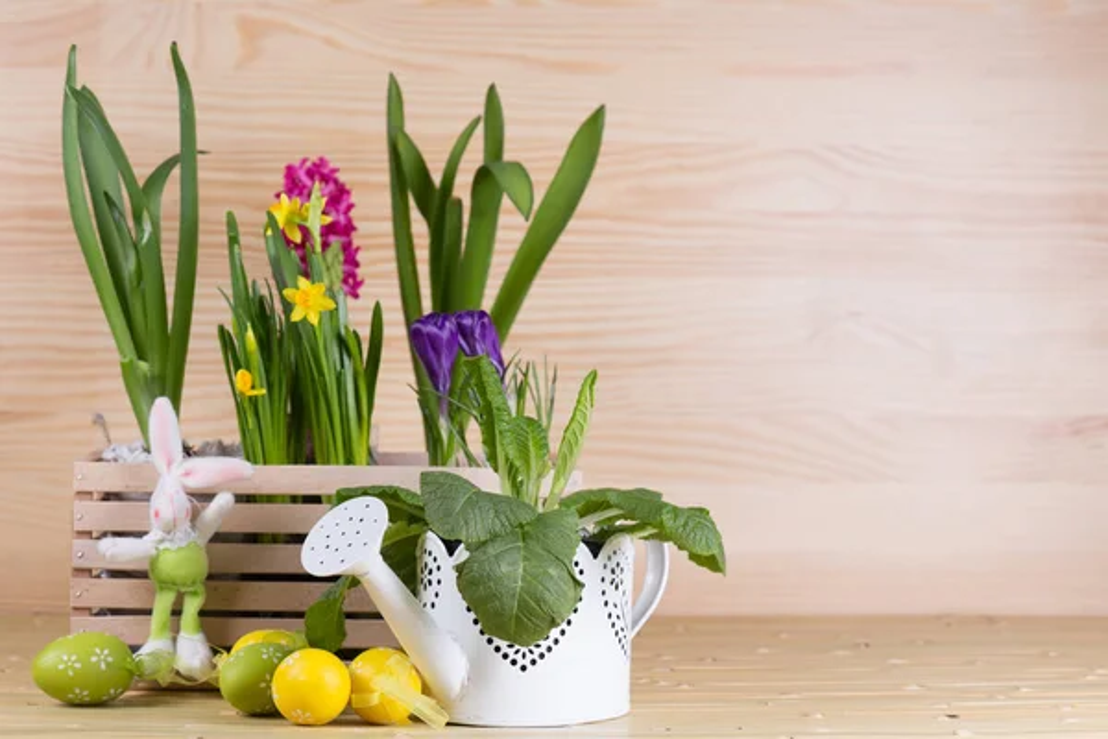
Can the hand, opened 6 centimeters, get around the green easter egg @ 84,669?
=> Yes
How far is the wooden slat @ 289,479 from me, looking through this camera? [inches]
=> About 52.8 inches
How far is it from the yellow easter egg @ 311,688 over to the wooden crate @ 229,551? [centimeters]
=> About 17.1 centimeters
